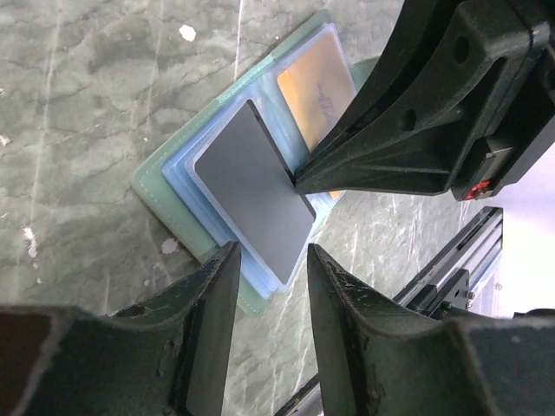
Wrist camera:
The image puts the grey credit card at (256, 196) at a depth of 17.2 cm.
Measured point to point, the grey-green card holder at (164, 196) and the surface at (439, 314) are 34.1 cm apart.
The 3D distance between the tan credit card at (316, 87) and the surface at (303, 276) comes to 11.8 cm.
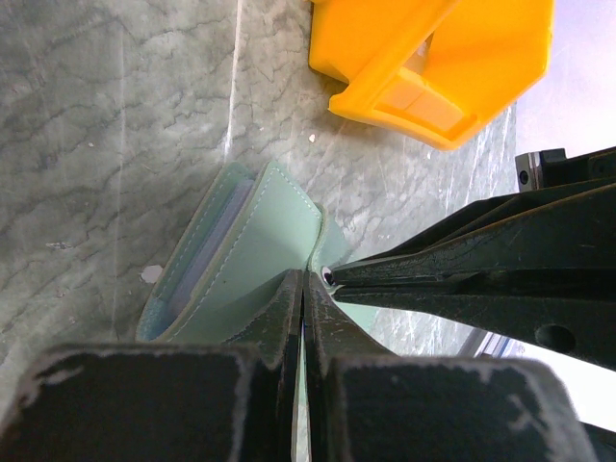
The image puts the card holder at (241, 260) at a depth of 12.8 cm.
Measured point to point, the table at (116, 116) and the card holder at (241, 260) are 5.9 cm apart.
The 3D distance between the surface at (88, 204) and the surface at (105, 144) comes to 1.9 cm.
